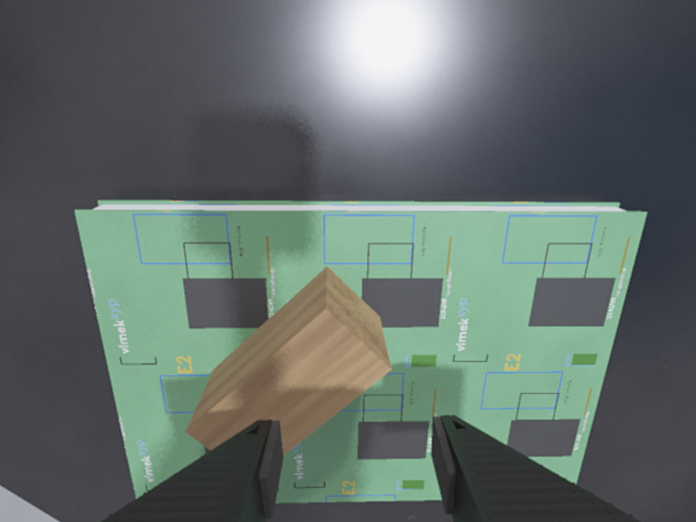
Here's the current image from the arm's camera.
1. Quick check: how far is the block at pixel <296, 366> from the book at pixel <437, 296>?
6.5 centimetres
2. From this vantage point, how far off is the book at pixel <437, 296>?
16.7 centimetres
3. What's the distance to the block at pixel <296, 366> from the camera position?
13.3 centimetres
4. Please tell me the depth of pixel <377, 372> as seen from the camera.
13.5 centimetres
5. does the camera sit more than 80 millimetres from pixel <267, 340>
yes
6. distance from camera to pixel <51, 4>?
14.3 centimetres
